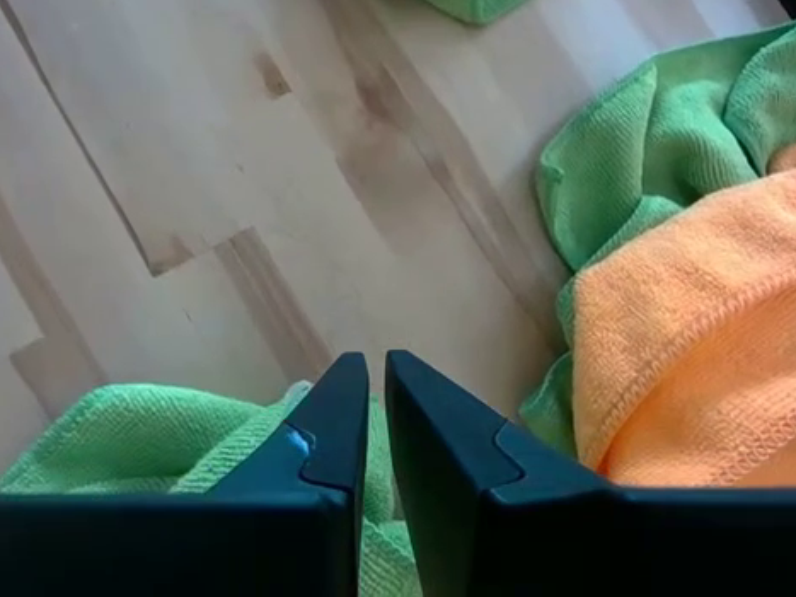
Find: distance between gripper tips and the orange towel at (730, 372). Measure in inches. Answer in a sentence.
From the fingertips, the distance to the orange towel at (730, 372) comes to 5.6 inches.
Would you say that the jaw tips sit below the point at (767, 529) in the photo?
No.
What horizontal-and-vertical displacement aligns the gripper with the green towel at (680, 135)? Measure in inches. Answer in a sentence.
Getting the TCP in line with the green towel at (680, 135) takes 5.7 inches right and 1.3 inches up.
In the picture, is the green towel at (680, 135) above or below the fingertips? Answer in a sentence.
In the picture, the green towel at (680, 135) is above the fingertips.
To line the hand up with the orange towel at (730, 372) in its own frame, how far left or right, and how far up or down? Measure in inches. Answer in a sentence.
Aligning the claw with the orange towel at (730, 372) in the gripper frame takes 4.8 inches right and 1.4 inches down.
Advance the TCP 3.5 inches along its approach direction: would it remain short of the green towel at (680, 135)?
Yes
